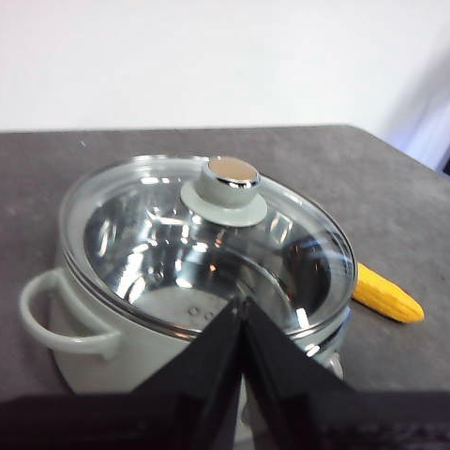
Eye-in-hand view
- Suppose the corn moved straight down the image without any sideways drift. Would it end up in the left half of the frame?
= no
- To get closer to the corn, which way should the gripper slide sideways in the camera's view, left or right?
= right
